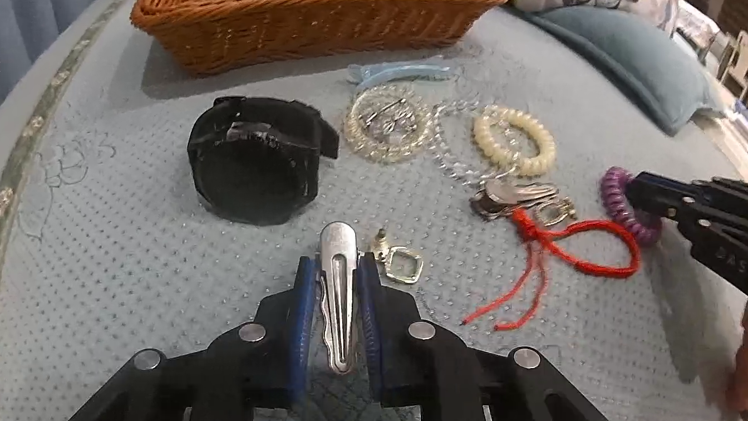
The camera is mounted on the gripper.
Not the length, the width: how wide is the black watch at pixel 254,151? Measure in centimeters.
5.5 cm
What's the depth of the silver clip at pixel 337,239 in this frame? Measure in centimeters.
12.5 cm
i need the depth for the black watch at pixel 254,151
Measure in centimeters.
12.6 cm
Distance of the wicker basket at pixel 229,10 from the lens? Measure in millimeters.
172 mm
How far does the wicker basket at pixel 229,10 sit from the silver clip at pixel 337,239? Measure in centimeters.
14.2 cm
